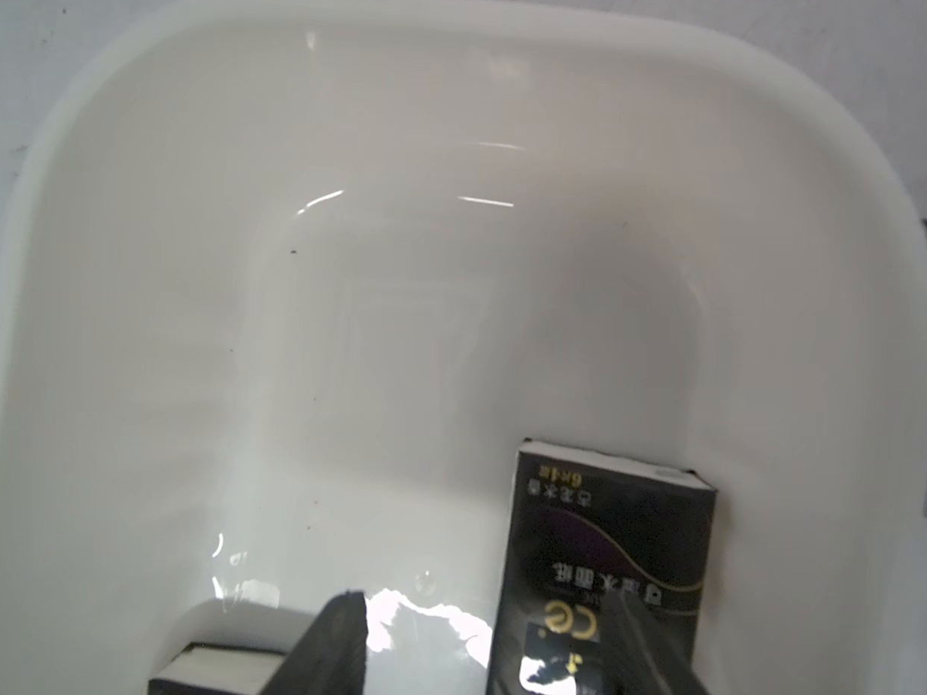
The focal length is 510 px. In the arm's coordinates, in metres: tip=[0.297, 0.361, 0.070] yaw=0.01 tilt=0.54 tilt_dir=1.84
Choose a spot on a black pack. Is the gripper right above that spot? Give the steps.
Black pack: at (609, 554)
Going straight down, the gripper lands at: (506, 566)
Error right in the image ≈ 0.024 m
Error up in the image ≈ 0.004 m
Image right, in the arm's axes = (cos(yaw), sin(yaw)) = (cos(0.01), sin(0.01)) = (1.000, 0.010)
Image up, in the arm's axes = (-sin(yaw), cos(yaw)) = (-0.010, 1.000)
Move = error right × image right + error up × image up = 0.024 × (1.000, 0.010) + 0.004 × (-0.010, 1.000) = (0.024, 0.004) m
New position = tip + move = (0.297, 0.361) + (0.024, 0.004) = (0.321, 0.365) m
Distance to move = √(0.024² + 0.004²) = 0.024 m
Lined up (within 0.02 m)? 0.024 ≥ 0.02, so no
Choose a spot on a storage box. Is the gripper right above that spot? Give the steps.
Storage box: at (405, 15)
Going straight down, the gripper lands at: (506, 566)
Error right in the image ≈ -0.011 m
Error up in the image ≈ 0.099 m
Image right, in the arm's axes = (cos(yaw), sin(yaw)) = (cos(0.01), sin(0.01)) = (1.000, 0.010)
Image up, in the arm's axes = (-sin(yaw), cos(yaw)) = (-0.010, 1.000)
Move = error right × image right + error up × image up = -0.011 × (1.000, 0.010) + 0.099 × (-0.010, 1.000) = (-0.012, 0.099) m
New position = tip + move = (0.297, 0.361) + (-0.012, 0.099) = (0.285, 0.460) m
Distance to move = √((-0.012)² + 0.099²) = 0.100 m
Lined up (within 0.02 m)? 0.100 ≥ 0.02, so no
